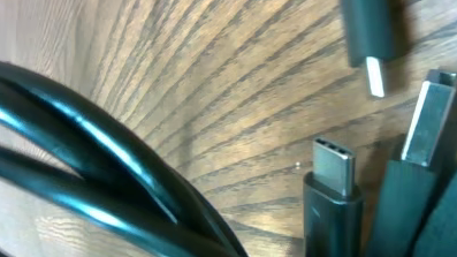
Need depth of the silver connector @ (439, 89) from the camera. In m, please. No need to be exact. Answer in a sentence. It's 0.06 m away.
